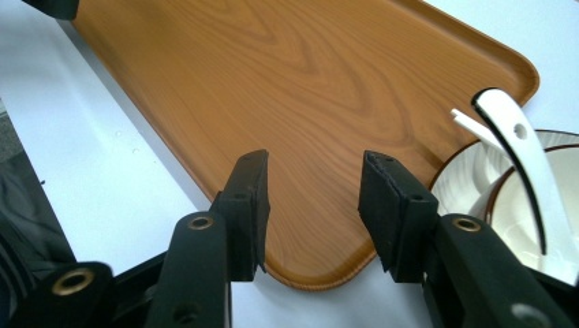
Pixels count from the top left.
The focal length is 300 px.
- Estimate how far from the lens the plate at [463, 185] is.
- Approximately 17.3 cm
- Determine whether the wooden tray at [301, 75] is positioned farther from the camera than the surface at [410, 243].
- Yes
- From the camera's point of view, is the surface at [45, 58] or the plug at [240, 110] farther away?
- This image doesn't seem to have a plug in it.
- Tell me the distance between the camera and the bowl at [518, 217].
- Approximately 12.1 cm
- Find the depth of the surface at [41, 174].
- Approximately 19.3 cm
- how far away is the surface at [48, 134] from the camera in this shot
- Approximately 20.9 cm
